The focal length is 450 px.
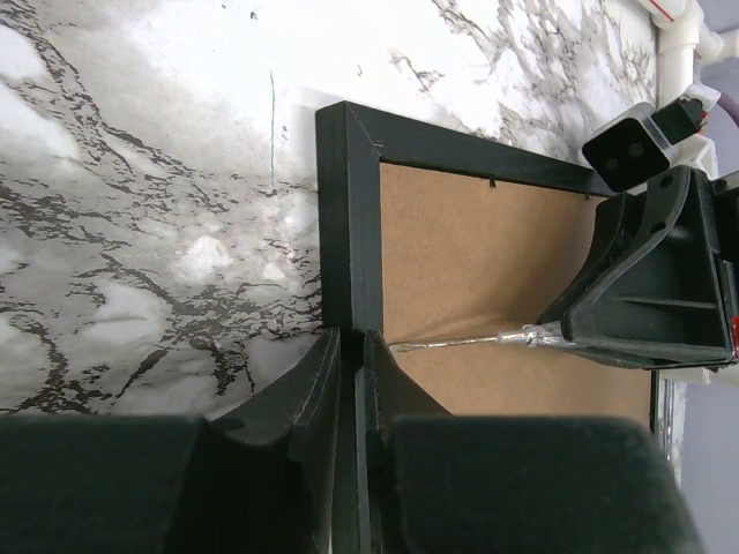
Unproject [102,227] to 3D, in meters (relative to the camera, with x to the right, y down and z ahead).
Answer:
(-0.064, -0.013, 0.107)

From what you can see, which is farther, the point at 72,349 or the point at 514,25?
the point at 514,25

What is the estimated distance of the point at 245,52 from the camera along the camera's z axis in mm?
131

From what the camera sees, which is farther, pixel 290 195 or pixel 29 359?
pixel 290 195

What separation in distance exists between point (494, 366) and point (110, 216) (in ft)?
0.589

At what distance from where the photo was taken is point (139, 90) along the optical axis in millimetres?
111

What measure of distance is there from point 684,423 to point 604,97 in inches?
22.54

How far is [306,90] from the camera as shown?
0.484 ft

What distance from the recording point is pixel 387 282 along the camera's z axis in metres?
0.165

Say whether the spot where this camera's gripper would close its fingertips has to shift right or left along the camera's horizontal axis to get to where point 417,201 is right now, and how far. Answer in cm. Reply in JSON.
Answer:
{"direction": "right", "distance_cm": 2.4}

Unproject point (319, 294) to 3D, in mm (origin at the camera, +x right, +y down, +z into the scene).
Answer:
(-19, 4, 155)

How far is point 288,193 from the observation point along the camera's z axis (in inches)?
5.68

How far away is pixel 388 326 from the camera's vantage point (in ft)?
0.549

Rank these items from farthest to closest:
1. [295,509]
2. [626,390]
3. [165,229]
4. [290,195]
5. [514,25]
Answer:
[626,390] → [514,25] → [290,195] → [165,229] → [295,509]

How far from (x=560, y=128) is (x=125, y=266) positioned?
277 millimetres

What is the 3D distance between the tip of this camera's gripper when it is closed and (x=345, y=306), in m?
0.011

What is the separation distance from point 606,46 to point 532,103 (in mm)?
150

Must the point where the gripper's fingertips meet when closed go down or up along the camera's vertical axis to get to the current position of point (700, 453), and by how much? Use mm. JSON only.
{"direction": "down", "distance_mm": 238}

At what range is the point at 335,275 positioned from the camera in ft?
0.498

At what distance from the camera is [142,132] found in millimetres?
112

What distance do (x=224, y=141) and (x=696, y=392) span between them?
2.619 ft

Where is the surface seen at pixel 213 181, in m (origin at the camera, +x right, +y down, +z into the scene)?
(-0.045, -0.028, 0.126)

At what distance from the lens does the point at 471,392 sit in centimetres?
21.0

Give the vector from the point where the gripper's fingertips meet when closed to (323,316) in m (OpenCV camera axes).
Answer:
(-0.010, -0.007, 0.007)

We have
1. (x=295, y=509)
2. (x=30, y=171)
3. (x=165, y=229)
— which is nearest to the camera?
(x=295, y=509)

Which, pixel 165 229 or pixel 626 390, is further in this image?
pixel 626 390
